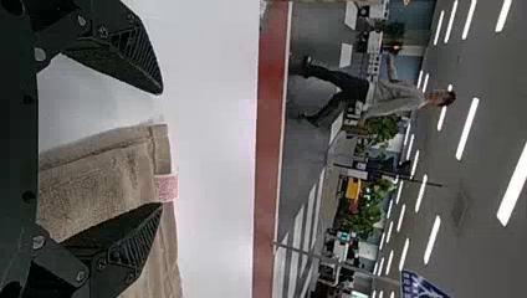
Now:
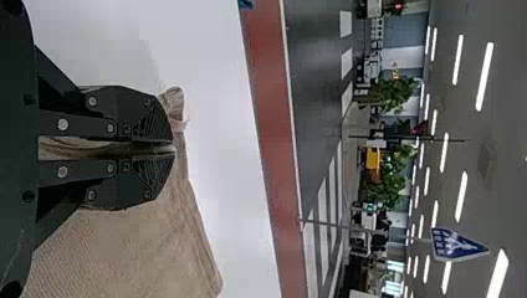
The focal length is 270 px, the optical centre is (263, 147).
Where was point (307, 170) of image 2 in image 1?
[288, 194]
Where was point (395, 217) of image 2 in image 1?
[366, 248]
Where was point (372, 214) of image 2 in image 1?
[344, 243]
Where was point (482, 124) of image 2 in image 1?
[461, 173]
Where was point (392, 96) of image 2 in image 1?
[379, 131]
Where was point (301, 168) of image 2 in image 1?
[283, 191]
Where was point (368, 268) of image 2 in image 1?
[333, 297]
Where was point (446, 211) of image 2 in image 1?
[416, 250]
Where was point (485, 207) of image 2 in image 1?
[453, 254]
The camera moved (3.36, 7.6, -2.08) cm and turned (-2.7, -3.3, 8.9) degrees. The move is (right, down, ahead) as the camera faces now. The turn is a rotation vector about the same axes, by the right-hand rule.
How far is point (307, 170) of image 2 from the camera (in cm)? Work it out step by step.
Match in image 1: (288, 194)
Lens distortion: small
Without the rotation = (288, 194) rotated by (2.7, 3.3, -8.9) degrees = (310, 176)
Shift in y = 176 - 170 = 6 px, too small to triangulate
Depth by eye ≈ 397.8 cm
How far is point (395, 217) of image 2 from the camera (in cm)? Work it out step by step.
Match in image 1: (366, 248)
Lens distortion: small
Without the rotation = (366, 248) rotated by (2.7, 3.3, -8.9) degrees = (396, 218)
Shift in x = 396 - 395 = 1 px, too small to triangulate
Depth by eye ≈ 1291.9 cm
